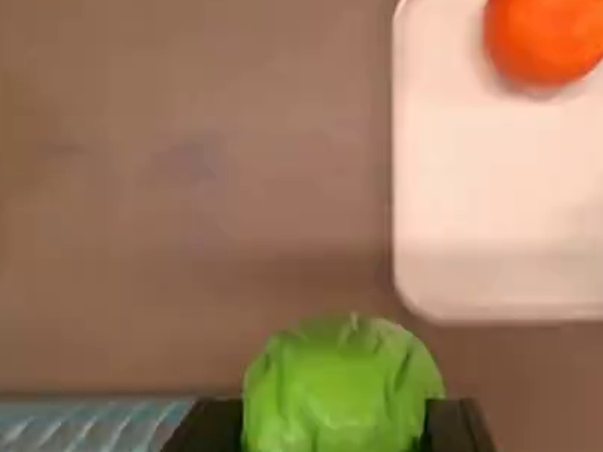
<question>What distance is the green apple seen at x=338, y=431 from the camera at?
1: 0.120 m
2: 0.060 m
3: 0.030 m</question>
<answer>1</answer>
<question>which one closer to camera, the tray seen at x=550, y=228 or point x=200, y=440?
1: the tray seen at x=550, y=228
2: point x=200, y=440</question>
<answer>2</answer>
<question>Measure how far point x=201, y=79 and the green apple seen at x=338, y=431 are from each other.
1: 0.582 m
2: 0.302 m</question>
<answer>2</answer>
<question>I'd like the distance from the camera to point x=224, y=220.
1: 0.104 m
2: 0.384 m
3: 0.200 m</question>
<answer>2</answer>
